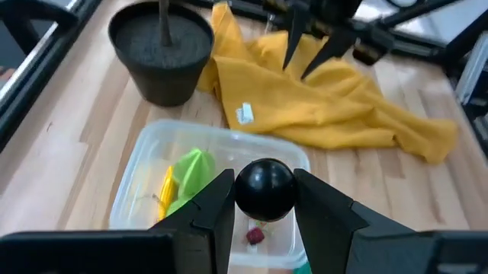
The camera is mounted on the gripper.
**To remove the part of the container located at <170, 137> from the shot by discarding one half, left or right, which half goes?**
Left.

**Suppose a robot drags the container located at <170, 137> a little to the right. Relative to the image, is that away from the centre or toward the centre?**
Toward the centre.

